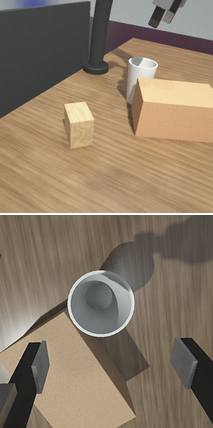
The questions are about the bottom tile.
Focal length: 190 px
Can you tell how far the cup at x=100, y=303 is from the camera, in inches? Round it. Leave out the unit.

12

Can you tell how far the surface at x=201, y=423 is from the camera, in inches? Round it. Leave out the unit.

14

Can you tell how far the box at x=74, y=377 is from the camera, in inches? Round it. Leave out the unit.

9

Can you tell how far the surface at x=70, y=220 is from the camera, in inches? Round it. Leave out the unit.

11

